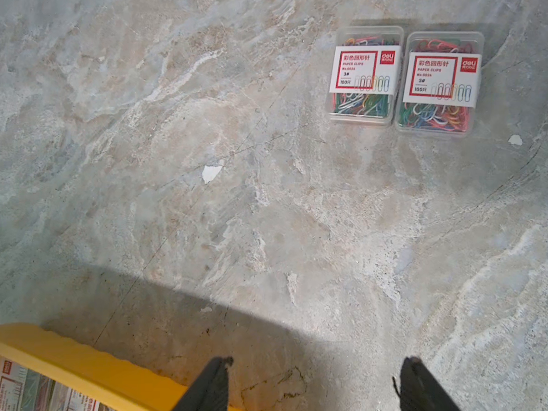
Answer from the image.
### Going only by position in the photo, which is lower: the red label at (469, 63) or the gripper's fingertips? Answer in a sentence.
In the photo, the gripper's fingertips appear lower than the red label at (469, 63).

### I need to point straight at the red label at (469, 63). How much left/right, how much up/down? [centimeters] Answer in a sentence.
Adjust 10.9 cm to the right and 6.9 cm up.

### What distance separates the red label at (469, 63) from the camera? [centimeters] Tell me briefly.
Approximately 21.5 cm.

